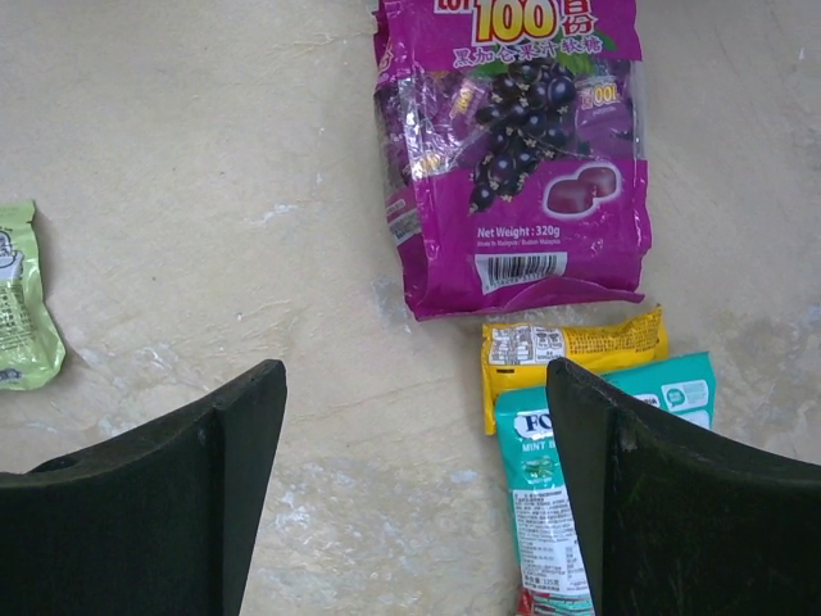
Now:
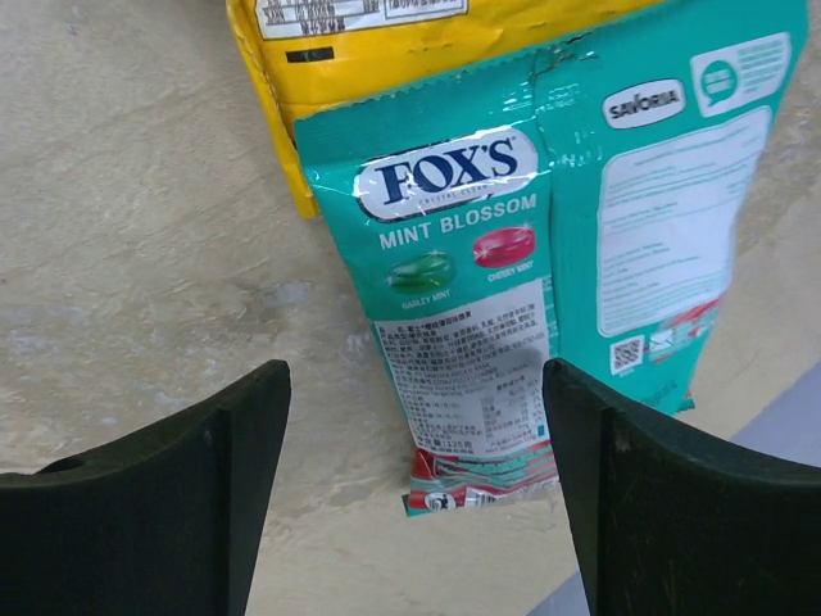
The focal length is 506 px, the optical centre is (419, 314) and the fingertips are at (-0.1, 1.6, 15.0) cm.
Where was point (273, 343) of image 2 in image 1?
[451, 504]
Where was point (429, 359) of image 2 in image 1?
[538, 516]
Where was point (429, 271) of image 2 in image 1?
[542, 466]
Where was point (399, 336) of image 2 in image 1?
[524, 500]
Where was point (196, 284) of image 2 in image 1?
[424, 463]
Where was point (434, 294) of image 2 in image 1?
[544, 478]
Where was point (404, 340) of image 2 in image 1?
[527, 502]
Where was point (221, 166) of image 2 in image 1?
[450, 408]
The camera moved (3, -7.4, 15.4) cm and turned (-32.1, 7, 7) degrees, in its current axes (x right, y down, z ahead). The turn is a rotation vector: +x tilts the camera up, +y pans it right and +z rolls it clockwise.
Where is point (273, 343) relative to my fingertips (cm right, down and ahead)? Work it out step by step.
Same point in image 1: (451, 504)
Lens distortion: small
With the camera's turn undone = (451, 504) rotated by (32.1, -7, -7) degrees = (392, 210)
Disparity in y = 210 − 343 = -133 px
Pixels from centre = 210 − 314 = -104 px
Depth = (focal length × move down − pixels from centre × move ahead) / disparity = (506 × (-7.4) − (-104) × 15.4) / (-133) = (-3744.4 − (-1601.6)) / (-133) = -2142.8 / (-133) = 16.1 cm
Right of the camera = (x − centre x) × depth / focal length = (273 − 419) × 16.1 / 506 = -4.6 cm
Down from the camera = (y − centre y) × depth / focal length = (343 − 314) × 16.1 / 506 = 0.9 cm
Offset = (right, down, depth) − fingertips = (-4.6, 0.9, 16.1) − (-0.1, 1.6, 15.0) = (-4.5, -0.7, 1.1) cm
Between the fingers? maybe
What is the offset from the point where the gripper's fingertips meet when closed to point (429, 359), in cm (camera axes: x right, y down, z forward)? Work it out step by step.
Same point in image 1: (538, 516)
Lens distortion: small
With the camera's turn undone = (538, 516) rotated by (32.1, -7, -7) degrees = (474, 210)
Disparity in y = 210 − 359 = -149 px
Pixels from centre = 210 − 314 = -104 px
Depth = (focal length × move down − pixels from centre × move ahead) / disparity = (506 × (-7.4) − (-104) × 15.4) / (-149) = (-3744.4 − (-1601.6)) / (-149) = -2142.8 / (-149) = 14.4 cm
Right of the camera = (x − centre x) × depth / focal length = (429 − 419) × 14.4 / 506 = 0.3 cm
Down from the camera = (y − centre y) × depth / focal length = (359 − 314) × 14.4 / 506 = 1.3 cm
Offset = (right, down, depth) − fingertips = (0.3, 1.3, 14.4) − (-0.1, 1.6, 15.0) = (0.4, -0.3, -0.6) cm
Between the fingers? yes
